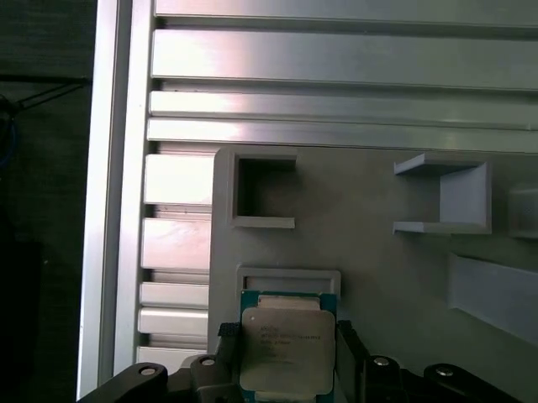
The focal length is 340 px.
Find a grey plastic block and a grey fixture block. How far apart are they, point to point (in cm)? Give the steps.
Grey plastic block: pixel (493, 293), depth ≈ 15.9 cm
Grey fixture block: pixel (464, 180), depth ≈ 17.1 cm
Gap in the image plane ≈ 5.6 cm
Depth gap = 17.1 − 15.9 = 1.2 cm
Total distance = √(gap in the image plane² + depth gap²) = √(5.6² + 1.2²) = 5.7 cm
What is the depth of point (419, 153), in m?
0.200
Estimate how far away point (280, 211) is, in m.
0.198
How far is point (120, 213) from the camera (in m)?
0.209
